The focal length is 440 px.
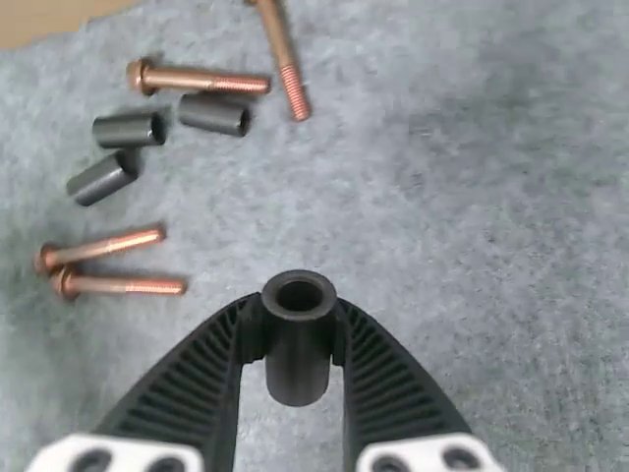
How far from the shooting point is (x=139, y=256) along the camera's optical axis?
0.841 feet

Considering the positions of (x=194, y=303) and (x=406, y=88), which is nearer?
(x=406, y=88)

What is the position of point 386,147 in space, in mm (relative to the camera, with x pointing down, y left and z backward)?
(-47, -33, -233)

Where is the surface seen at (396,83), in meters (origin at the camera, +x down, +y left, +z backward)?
(-0.080, -0.038, -0.231)

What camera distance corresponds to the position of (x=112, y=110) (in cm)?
25.4

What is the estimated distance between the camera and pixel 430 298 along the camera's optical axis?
0.234 m

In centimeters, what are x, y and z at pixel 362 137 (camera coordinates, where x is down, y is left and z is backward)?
(-5.3, -2.0, -23.5)

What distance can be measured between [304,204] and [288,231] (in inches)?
0.69

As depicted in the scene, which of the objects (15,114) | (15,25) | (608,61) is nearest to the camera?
(608,61)

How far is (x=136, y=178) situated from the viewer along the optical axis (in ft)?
0.817

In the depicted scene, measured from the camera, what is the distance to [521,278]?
0.227m

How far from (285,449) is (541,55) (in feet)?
0.810

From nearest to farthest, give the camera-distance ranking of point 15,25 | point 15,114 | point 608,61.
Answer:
point 608,61, point 15,25, point 15,114

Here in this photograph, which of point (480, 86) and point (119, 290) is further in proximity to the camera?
point (119, 290)

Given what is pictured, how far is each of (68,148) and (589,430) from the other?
32.2 centimetres

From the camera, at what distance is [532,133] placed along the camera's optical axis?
0.732 feet

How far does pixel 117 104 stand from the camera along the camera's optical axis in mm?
253

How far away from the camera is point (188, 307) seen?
254mm

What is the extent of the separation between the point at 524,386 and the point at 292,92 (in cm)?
19.3

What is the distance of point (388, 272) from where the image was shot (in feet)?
0.777

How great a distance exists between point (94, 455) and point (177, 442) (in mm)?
13

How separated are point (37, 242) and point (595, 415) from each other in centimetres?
32.2
